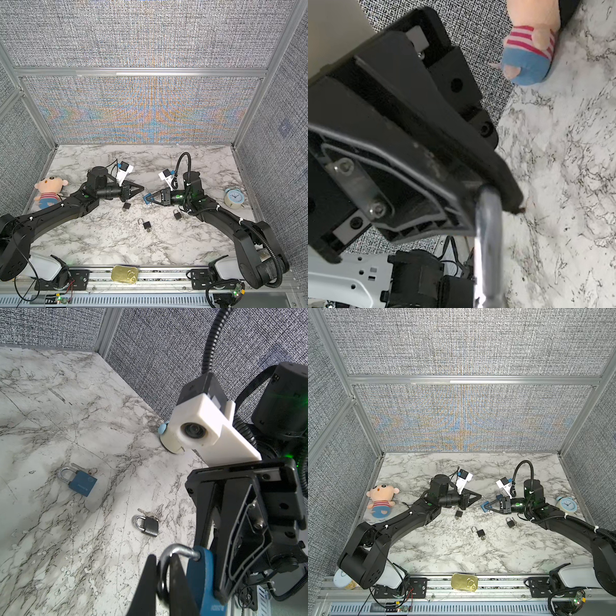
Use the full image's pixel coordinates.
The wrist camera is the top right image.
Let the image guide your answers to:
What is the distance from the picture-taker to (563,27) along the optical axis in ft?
1.78

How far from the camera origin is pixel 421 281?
1.509 feet

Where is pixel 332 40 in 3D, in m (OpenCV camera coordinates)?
(-0.049, -0.040, 0.147)

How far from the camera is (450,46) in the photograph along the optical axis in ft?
0.56

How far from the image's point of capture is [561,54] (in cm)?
52.7

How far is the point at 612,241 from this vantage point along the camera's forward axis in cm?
31.3

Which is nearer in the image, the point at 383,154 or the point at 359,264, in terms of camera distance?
the point at 383,154

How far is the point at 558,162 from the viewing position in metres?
0.45

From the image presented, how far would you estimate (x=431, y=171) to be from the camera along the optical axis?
96 millimetres

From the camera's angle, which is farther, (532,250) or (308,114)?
(532,250)

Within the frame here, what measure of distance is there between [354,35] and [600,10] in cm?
40.2

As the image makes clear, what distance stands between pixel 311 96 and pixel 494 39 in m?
0.63

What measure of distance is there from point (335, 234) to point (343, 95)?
66 millimetres

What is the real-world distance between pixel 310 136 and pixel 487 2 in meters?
0.62

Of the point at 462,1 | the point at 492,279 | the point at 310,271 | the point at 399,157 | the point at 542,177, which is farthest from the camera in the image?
the point at 462,1

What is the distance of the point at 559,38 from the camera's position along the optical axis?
1.809 ft

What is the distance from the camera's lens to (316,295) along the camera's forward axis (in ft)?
1.41

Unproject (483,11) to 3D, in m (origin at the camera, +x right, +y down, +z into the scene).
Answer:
(0.045, -0.248, 0.694)

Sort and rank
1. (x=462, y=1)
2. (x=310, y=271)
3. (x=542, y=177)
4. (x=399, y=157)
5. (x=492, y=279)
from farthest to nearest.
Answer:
(x=462, y=1) > (x=542, y=177) > (x=310, y=271) > (x=399, y=157) > (x=492, y=279)

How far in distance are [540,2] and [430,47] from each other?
38.8 cm

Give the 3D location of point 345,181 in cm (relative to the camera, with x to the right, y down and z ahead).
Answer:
(-4.3, 1.0, 14.0)

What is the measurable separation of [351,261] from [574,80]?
0.36 m

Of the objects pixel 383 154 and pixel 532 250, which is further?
pixel 532 250
